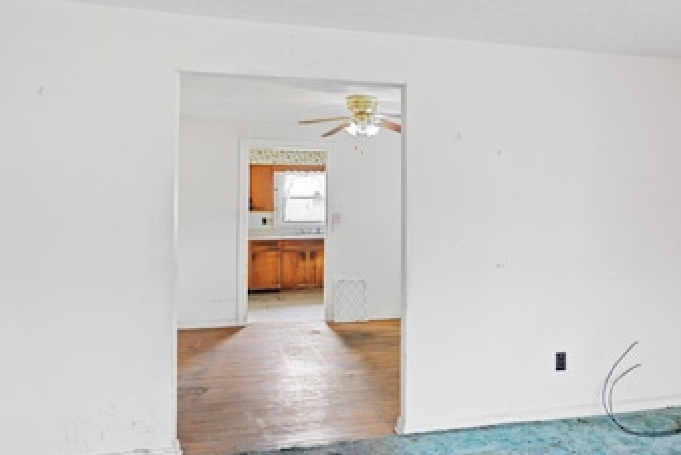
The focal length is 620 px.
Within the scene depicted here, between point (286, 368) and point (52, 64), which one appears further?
point (286, 368)

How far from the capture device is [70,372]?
3.13m

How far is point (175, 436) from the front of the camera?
3.29m

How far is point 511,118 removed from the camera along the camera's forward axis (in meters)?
3.63

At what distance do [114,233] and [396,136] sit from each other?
5.03 m

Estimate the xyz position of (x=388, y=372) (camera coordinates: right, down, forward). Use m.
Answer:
(0.39, 1.17, 4.85)

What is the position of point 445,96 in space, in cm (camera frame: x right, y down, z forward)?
(61, -73, 355)

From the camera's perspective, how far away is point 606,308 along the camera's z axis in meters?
3.69

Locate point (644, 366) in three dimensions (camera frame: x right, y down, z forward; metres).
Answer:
(1.97, 0.90, 3.72)

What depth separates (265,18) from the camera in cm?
333

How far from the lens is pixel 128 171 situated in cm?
324

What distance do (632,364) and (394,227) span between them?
422 centimetres

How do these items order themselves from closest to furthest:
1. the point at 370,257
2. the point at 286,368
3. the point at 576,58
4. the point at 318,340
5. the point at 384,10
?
the point at 384,10 → the point at 576,58 → the point at 286,368 → the point at 318,340 → the point at 370,257

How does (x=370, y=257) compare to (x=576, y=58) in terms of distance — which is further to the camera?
(x=370, y=257)

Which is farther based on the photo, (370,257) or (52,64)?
(370,257)

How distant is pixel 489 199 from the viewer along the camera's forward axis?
3582 millimetres

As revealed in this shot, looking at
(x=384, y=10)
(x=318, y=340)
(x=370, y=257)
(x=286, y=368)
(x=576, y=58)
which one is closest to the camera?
(x=384, y=10)

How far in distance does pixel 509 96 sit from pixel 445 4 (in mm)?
818

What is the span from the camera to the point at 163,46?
3.30 meters

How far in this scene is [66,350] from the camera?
123 inches

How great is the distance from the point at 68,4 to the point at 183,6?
53 centimetres

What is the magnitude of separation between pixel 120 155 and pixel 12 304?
2.83ft

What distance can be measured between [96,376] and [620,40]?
3.35 meters
